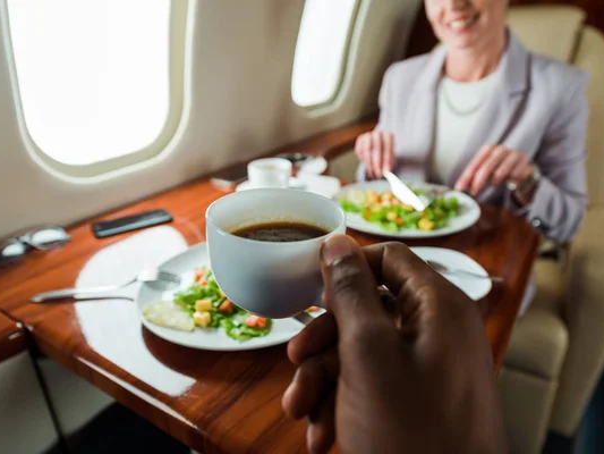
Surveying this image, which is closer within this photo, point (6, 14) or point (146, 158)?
point (6, 14)

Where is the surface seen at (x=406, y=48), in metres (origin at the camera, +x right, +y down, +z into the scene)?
(0.47, -0.81, 2.25)

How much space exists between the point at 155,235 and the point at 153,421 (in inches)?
18.1

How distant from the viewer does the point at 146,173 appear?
1138mm

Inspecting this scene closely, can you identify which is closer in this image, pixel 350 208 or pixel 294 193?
pixel 294 193

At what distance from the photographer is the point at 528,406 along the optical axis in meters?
1.34

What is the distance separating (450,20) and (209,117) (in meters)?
0.65

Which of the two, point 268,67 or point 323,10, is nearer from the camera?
point 268,67

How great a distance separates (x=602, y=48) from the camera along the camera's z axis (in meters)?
1.63

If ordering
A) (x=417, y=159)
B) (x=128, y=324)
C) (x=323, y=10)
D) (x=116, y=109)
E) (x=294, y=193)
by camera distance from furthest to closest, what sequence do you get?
(x=323, y=10), (x=417, y=159), (x=116, y=109), (x=128, y=324), (x=294, y=193)

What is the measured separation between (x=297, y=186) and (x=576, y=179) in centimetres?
70

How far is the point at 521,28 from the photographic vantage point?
174 cm

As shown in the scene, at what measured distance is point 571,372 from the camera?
1.34 meters

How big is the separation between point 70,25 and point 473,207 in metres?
0.89

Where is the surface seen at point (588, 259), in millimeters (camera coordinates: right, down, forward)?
(717, 81, 1253)

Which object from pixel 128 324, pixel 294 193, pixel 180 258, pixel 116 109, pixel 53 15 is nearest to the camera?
pixel 294 193

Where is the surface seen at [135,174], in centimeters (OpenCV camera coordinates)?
(-38, -12, 111)

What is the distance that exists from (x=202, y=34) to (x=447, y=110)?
2.31 feet

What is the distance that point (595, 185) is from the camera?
1.59 metres

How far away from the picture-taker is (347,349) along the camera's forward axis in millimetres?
354

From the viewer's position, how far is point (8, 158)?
87cm

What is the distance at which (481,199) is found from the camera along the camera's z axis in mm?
1293

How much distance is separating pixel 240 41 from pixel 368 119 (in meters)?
0.96
